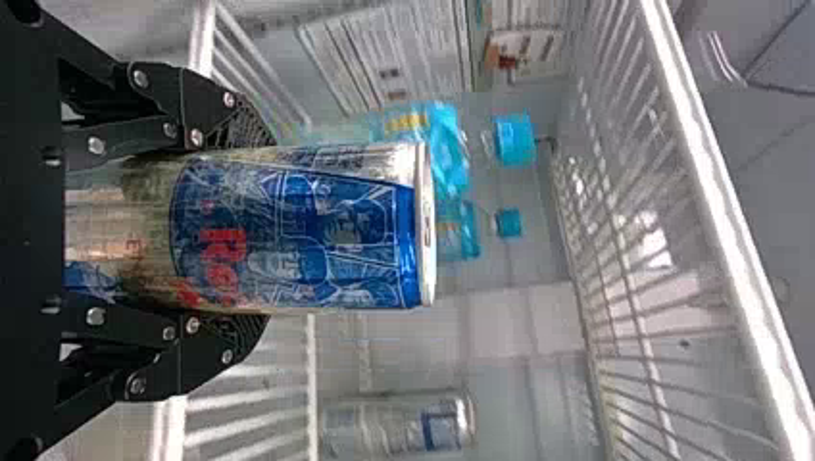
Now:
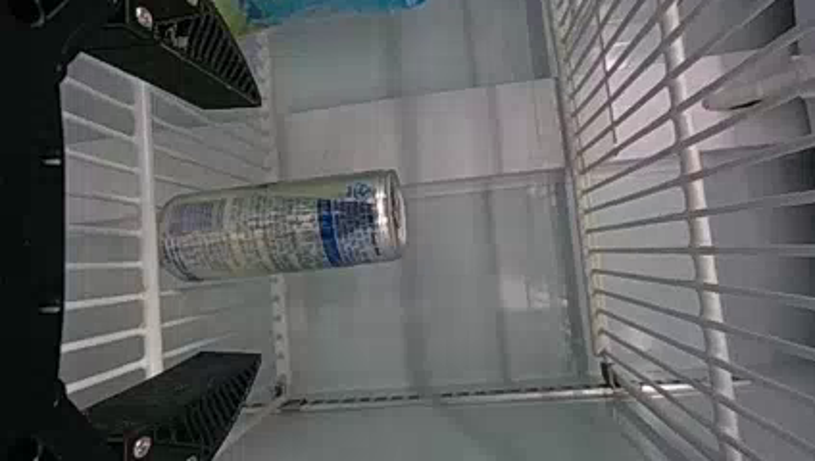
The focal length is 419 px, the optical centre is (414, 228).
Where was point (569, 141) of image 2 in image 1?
[588, 330]
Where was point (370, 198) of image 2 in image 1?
[453, 410]
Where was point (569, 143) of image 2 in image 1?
[588, 332]
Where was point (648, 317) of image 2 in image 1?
out of view
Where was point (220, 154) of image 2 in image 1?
[332, 344]
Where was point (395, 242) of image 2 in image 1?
[469, 439]
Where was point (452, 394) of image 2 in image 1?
out of view
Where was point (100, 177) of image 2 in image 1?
hidden
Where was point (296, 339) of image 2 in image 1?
out of view
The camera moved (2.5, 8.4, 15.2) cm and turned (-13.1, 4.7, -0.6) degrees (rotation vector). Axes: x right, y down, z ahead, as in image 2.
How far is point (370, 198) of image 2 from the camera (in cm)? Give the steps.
In image 1: (453, 410)
Lens distortion: small
With the camera's turn undone = (453, 410) rotated by (13.1, -4.7, 0.6) degrees = (416, 304)
Disparity in y = 304 - 198 = 106 px
Pixels from centre = 304 - 228 = 76 px
Depth = (focal length · move down - pixels from centre · move ahead) / disparity = (419 · 8.4 - 76 · 15.2) / 106 = (3519.6 - 1155.2) / 106 = 2364.4 / 106 = 22.3 cm
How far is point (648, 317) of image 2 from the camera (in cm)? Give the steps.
In image 1: out of view, so can't triangulate
Depth ≈ 36.6 cm
